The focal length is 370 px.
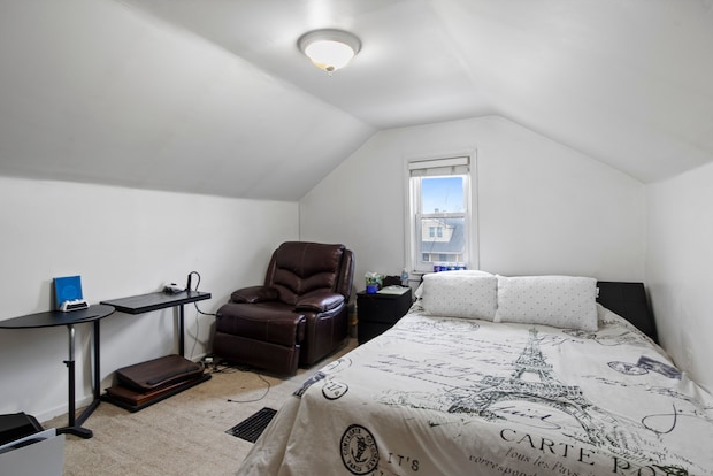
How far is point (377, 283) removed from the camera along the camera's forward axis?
3988 mm

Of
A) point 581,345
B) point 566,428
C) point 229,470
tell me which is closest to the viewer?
point 566,428

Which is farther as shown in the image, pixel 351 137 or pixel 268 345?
pixel 351 137

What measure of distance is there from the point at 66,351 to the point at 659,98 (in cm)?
370

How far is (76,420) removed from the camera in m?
2.42

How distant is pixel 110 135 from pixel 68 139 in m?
0.23

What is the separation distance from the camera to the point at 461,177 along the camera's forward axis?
3908mm

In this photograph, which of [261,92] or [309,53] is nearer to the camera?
[309,53]

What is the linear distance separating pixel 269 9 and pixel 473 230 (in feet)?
8.93

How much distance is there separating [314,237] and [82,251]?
247 cm

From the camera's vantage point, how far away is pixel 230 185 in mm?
3708

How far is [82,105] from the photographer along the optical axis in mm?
2176

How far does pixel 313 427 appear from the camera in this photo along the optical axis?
1630 millimetres

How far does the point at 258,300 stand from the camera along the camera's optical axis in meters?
3.68

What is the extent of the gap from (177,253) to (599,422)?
3272mm

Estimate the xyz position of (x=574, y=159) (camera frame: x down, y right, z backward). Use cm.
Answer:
(-71, 196, -331)

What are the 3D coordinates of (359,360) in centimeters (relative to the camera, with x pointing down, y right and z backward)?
(68, 2, -206)

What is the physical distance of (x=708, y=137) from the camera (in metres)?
1.51

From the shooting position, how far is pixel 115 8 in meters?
1.79

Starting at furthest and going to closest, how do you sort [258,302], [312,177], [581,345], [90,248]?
1. [312,177]
2. [258,302]
3. [90,248]
4. [581,345]

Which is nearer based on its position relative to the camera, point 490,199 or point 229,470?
point 229,470

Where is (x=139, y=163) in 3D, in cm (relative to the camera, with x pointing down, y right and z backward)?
(-56, -164, -282)

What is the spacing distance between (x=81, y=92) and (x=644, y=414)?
125 inches
